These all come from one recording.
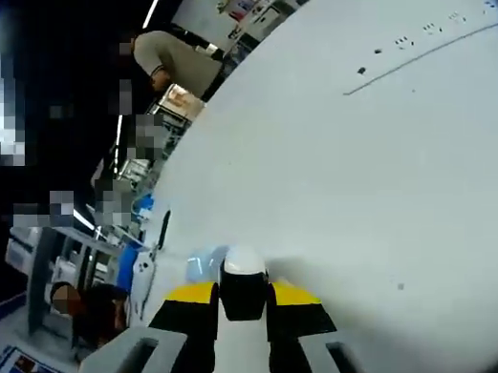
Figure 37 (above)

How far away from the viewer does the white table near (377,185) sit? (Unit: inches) 4.5
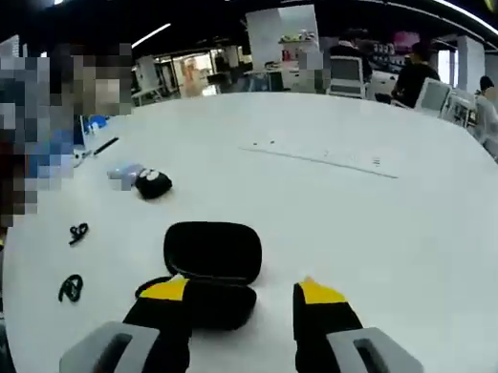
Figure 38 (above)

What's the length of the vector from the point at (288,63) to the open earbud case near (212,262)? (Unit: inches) 151.1
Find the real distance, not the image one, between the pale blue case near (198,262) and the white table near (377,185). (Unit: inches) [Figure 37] 8.4
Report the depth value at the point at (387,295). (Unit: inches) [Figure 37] 3.1
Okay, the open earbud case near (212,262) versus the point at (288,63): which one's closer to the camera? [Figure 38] open earbud case near (212,262)
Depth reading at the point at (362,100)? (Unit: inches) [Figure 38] 26.0
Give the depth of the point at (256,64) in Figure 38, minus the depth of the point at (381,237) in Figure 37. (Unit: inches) 182.1
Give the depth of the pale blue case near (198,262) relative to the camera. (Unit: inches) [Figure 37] 9.2
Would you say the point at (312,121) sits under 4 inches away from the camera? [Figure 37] no
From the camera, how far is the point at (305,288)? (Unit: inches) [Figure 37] 4.9
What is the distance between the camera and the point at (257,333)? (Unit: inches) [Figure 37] 5.4
